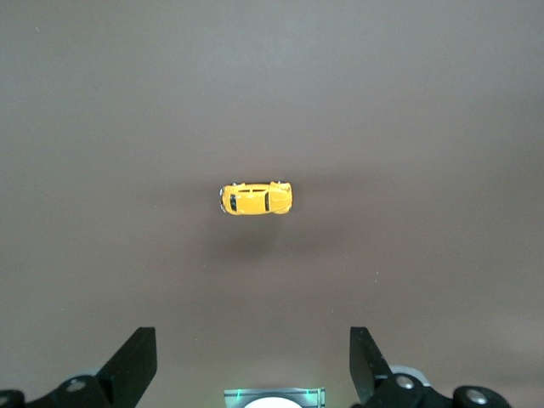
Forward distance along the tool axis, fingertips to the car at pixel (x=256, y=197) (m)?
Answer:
0.324
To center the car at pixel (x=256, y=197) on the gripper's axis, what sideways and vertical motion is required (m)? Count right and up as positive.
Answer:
-0.017, 0.049
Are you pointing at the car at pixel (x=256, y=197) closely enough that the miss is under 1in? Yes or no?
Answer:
no
